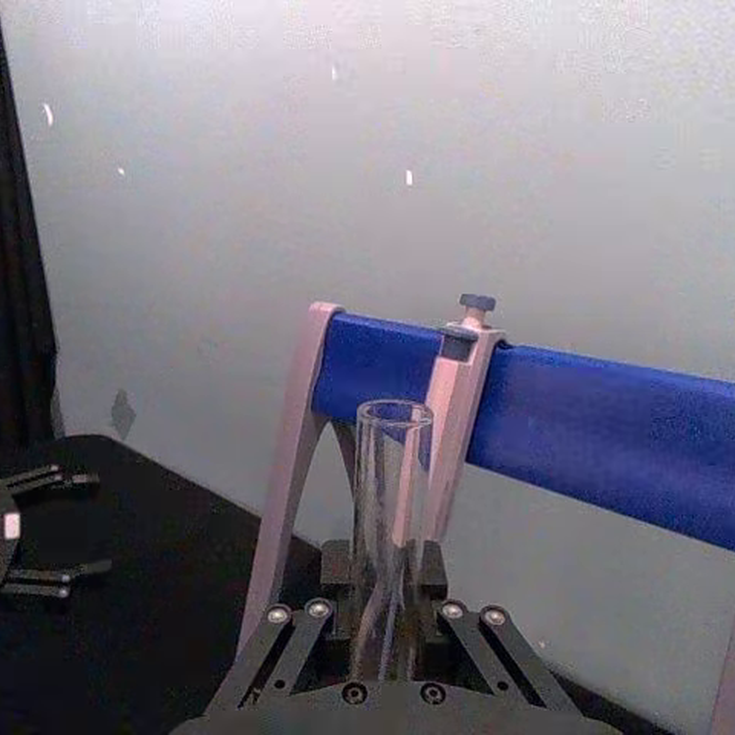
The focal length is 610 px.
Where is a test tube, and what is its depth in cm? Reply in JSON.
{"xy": [382, 470], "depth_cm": 13.1}
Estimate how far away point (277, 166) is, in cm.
56.7
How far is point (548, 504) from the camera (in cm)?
44.4
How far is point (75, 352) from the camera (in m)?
0.927
